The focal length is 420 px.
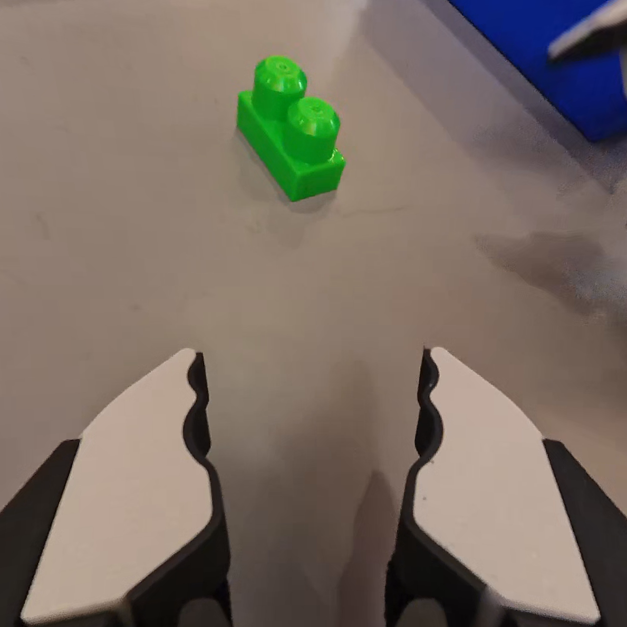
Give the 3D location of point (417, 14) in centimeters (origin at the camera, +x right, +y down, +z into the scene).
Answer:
(8.5, -23.3, 38.6)

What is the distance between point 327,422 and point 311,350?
3.5 centimetres

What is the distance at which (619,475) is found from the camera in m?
0.19

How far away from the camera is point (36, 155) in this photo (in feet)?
0.73

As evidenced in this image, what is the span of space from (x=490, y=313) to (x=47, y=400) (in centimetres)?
21.3

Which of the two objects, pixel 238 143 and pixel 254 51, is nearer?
pixel 238 143

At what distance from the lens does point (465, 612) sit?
5.9 centimetres

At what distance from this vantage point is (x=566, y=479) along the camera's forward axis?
2.94 inches

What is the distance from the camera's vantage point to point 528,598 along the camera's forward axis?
0.05m

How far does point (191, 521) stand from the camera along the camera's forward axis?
6.7 cm

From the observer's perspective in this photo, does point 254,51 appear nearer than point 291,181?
No

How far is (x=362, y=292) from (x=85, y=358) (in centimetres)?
13.0

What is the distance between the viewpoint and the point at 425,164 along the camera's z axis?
28.7 cm

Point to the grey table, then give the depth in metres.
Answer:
(31,203), 0.207 metres

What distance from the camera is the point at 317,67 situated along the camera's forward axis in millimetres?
315

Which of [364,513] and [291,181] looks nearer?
[364,513]

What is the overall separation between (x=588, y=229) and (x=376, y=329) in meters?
0.18

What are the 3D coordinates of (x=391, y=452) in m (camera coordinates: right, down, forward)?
(0.034, 0.062, 0.177)
